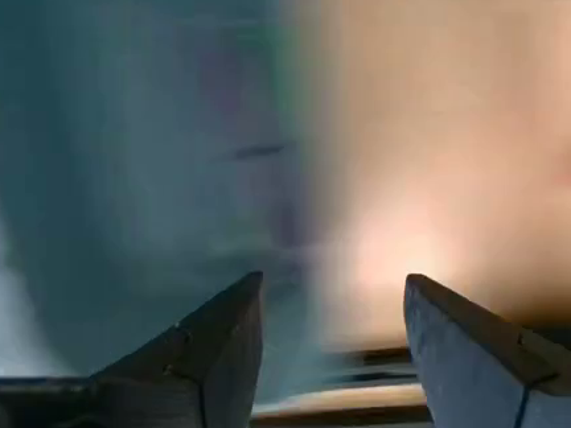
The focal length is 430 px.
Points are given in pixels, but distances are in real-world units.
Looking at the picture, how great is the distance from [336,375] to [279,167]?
0.17 meters

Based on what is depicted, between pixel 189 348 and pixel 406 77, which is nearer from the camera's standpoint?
pixel 189 348

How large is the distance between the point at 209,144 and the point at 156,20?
0.09 meters

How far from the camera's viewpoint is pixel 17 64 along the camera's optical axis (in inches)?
11.24

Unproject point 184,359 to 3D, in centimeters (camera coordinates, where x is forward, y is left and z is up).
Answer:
(6.3, 1.5, -2.2)

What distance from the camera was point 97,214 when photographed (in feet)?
1.06

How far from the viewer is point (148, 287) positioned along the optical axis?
33.2 centimetres

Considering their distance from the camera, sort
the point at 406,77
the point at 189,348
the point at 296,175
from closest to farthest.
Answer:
the point at 189,348, the point at 406,77, the point at 296,175

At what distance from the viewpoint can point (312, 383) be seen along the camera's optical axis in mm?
340

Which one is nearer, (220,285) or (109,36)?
(109,36)

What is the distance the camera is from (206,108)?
29.7 centimetres

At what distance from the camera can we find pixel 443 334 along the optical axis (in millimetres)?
82

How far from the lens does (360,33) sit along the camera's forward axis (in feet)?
0.89

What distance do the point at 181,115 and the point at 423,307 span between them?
0.25 meters

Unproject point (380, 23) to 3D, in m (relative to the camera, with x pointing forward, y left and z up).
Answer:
(0.268, -0.059, 0.119)

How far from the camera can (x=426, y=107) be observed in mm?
277

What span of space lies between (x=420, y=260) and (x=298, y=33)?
6.98 inches

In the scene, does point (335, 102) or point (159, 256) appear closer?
point (335, 102)

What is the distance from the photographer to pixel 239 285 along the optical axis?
0.10 m

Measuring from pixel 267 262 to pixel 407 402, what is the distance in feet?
0.51

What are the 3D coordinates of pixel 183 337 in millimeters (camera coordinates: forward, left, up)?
(71, 17, -20)

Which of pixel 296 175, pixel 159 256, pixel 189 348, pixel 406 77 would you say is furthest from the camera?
pixel 159 256

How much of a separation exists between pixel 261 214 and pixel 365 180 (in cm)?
7.9
